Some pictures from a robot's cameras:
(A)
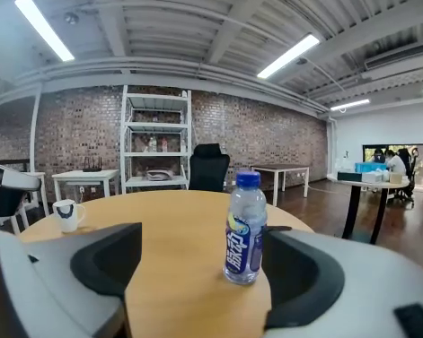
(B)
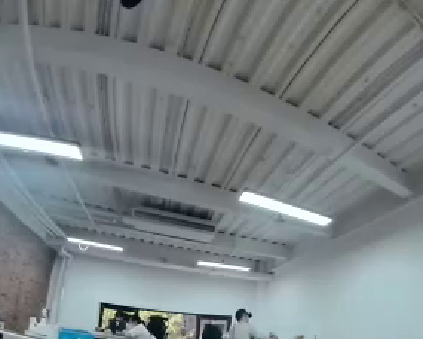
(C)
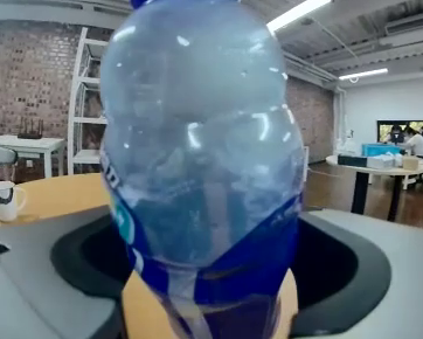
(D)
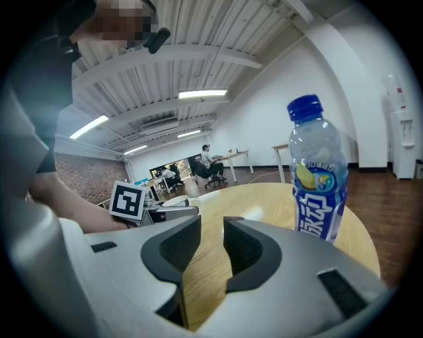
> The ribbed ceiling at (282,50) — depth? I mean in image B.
1.75 metres
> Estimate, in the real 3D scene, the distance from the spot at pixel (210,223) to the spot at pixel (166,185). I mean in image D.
4.14 metres
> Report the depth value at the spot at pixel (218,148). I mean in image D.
5.39 metres
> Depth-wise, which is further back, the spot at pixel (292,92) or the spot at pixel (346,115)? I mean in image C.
the spot at pixel (346,115)
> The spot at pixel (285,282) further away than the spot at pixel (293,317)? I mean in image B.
yes
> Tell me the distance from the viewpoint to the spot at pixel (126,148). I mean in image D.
4.16 metres
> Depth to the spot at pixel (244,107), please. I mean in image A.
2.96 metres
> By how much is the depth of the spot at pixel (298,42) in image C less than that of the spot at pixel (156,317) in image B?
1.76 metres
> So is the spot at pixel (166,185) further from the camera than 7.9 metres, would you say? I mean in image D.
no
